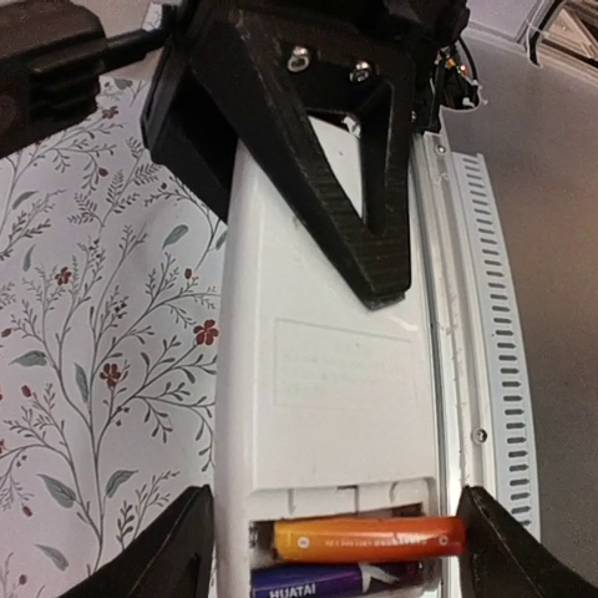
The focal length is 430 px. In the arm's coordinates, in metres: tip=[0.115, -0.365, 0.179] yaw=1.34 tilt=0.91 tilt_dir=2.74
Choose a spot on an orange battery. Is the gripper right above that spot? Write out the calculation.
Orange battery: pixel (341, 538)
Where the gripper would land: (335, 512)
Gap right in the image ~ -0.003 m
Gap up in the image ~ -0.005 m
Image right, in the arm's axes = (cos(yaw), sin(yaw)) = (cos(1.34), sin(1.34)) = (0.229, 0.973)
Image up, in the arm's axes = (-sin(yaw), cos(yaw)) = (-0.973, 0.229)
Move = gap right * image right + gap up * image up = -0.003 * (0.229, 0.973) + (-0.005) * (-0.973, 0.229) = (0.004, -0.004) m
New position = tip + move = (0.115, -0.365) + (0.004, -0.004) = (0.119, -0.369) m
Length of the move = sqrt(0.004**2 + (-0.004)**2) = 0.006 m
Lined up (within 0.02 m)? 0.006 < 0.02, so yes
